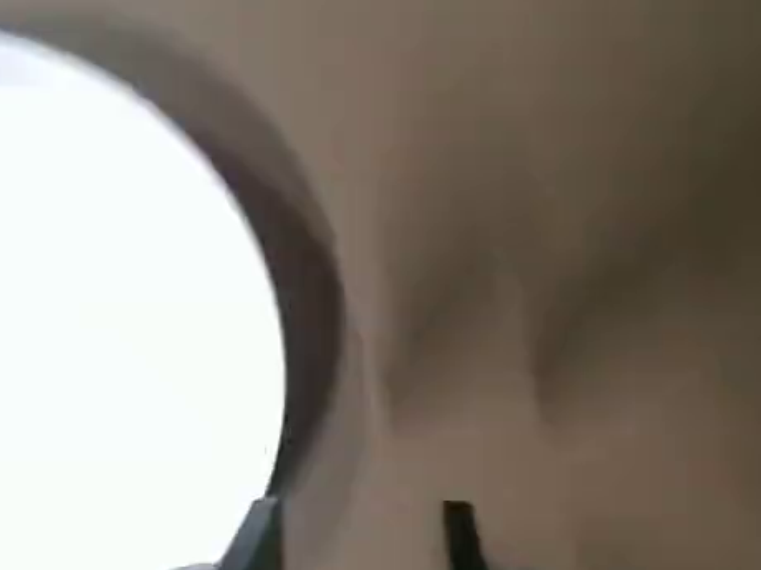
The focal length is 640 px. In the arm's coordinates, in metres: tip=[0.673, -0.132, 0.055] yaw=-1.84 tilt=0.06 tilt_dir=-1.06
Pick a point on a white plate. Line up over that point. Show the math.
White plate: at (75, 339)
Spot straight below the gripper: (366, 466)
Offset right in the picture ≈ -0.088 m
Offset up in the picture ≈ 0.042 m
Picture right, in the arm's axes = (cos(yaw), sin(yaw)) = (cos(-1.84), sin(-1.84)) = (-0.266, -0.964)
Picture up, in the arm's axes = (-sin(yaw), cos(yaw)) = (0.964, -0.266)
Move = offset right × picture right + offset up × picture up = -0.088 × (-0.266, -0.964) + 0.042 × (0.964, -0.266) = (0.064, 0.074) m
Goal = tip + move = (0.673, -0.132) + (0.064, 0.074) = (0.737, -0.058) m
Distance to move = √(0.064² + 0.074²) = 0.098 m
Lined up already (within 0.02 m)? 0.098 ≥ 0.02, so no
